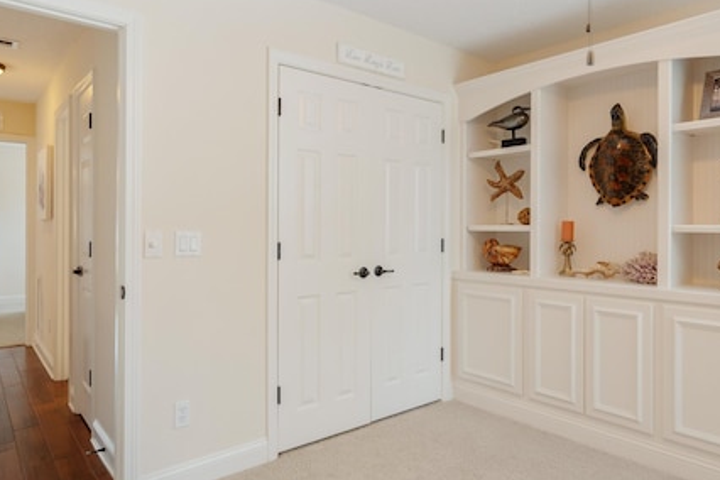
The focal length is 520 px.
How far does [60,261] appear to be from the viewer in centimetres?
441

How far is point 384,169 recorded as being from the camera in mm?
3291

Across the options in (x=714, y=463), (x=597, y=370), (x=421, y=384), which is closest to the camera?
(x=714, y=463)

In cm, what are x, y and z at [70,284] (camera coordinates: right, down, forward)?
(-204, 32, 386)

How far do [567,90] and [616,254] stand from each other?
1116mm

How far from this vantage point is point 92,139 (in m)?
3.19

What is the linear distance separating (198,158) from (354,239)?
103cm

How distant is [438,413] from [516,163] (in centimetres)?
184

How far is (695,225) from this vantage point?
2.54 m

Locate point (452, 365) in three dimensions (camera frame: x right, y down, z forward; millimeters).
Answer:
(676, 913, 3671)

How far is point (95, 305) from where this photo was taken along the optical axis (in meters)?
3.14

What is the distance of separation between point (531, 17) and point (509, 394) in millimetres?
2375

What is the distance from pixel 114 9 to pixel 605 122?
2.71 metres

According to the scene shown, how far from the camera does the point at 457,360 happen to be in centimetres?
364

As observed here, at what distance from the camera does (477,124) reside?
3723 millimetres

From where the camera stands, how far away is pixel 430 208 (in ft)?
11.6

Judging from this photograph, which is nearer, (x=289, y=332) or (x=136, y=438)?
(x=136, y=438)

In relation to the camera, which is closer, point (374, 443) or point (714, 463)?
point (714, 463)

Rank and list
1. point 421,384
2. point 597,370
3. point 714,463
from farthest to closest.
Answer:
1. point 421,384
2. point 597,370
3. point 714,463

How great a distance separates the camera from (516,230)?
131 inches

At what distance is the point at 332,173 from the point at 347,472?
5.34 feet

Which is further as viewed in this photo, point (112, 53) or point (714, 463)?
point (112, 53)

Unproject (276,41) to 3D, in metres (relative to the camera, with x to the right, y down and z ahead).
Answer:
(-0.44, -1.06, 2.83)
